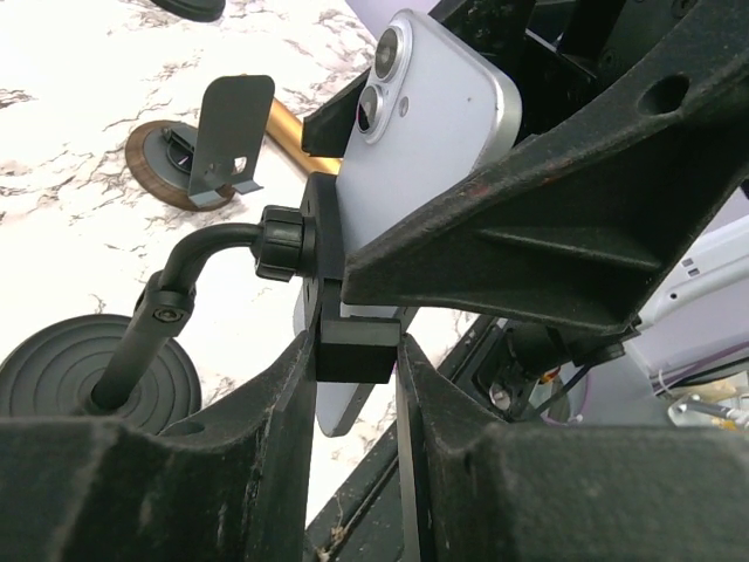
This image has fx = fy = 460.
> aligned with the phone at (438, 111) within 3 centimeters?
No.
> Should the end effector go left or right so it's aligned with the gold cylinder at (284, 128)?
left
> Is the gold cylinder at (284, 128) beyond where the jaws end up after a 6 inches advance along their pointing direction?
Yes.
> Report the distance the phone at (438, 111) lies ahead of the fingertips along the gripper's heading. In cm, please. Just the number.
2.8
